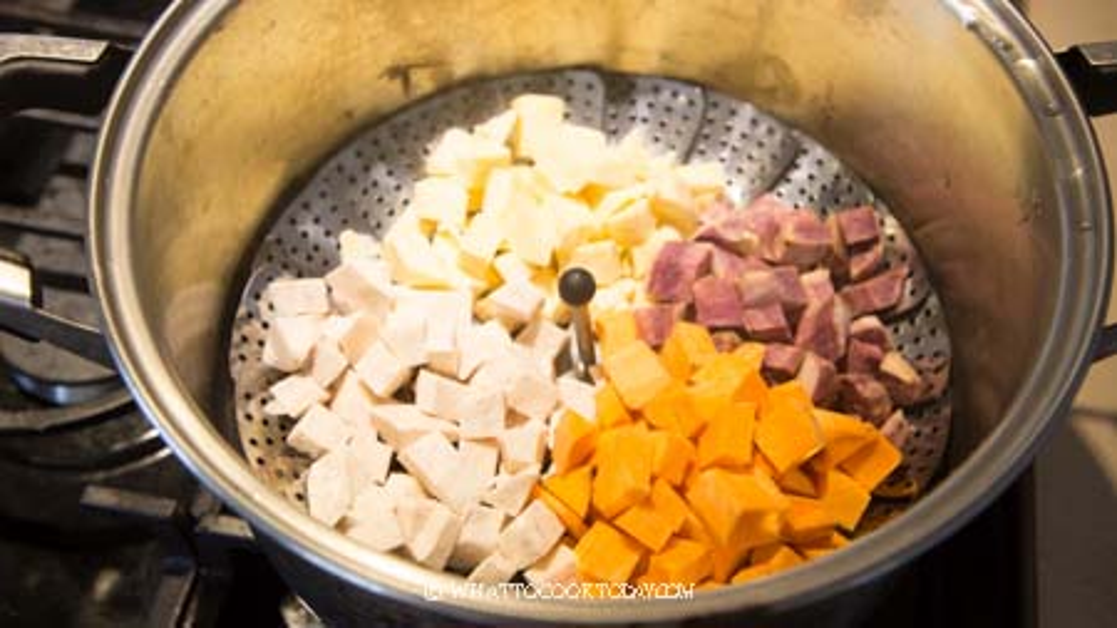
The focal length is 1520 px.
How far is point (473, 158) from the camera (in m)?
0.49
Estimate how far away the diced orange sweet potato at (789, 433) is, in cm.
41.8
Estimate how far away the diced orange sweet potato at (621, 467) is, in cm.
41.3
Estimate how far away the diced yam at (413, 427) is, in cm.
44.0
